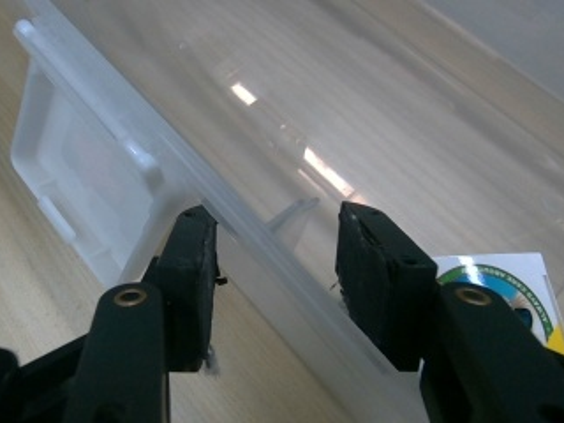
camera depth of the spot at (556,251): 20.1cm
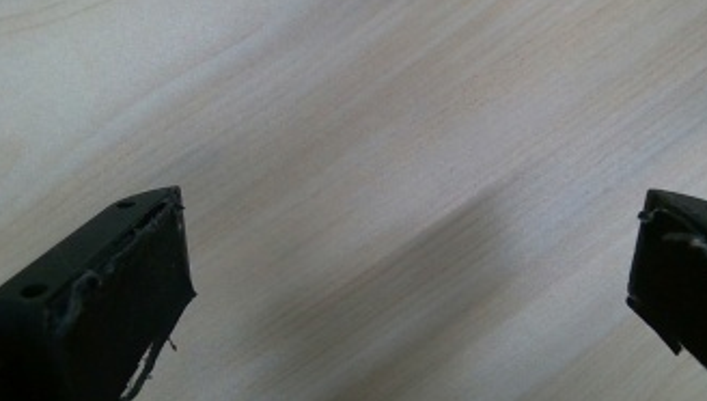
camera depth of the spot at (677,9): 13.5cm
